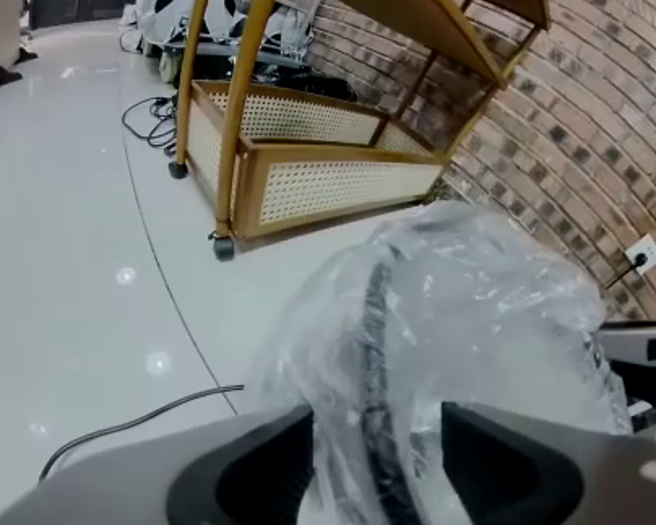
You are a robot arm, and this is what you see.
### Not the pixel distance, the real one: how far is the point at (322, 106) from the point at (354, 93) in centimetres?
41.3

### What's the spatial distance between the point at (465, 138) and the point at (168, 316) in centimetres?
85.8

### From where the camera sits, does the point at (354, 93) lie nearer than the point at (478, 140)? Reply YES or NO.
NO

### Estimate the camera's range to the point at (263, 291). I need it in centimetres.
38.1

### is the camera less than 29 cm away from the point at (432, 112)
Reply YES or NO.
NO

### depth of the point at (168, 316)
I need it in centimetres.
30.7

